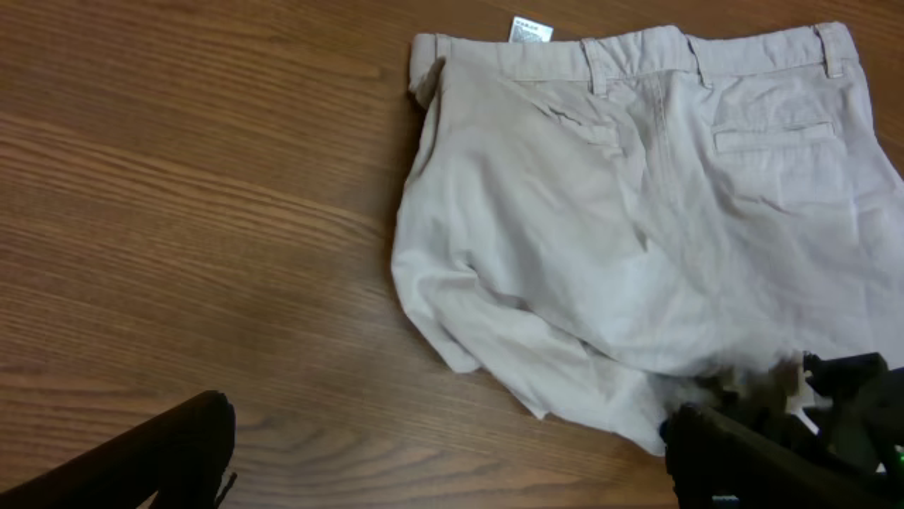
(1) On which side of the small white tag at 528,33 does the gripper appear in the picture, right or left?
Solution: Left.
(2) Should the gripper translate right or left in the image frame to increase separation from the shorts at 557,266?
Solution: Left.
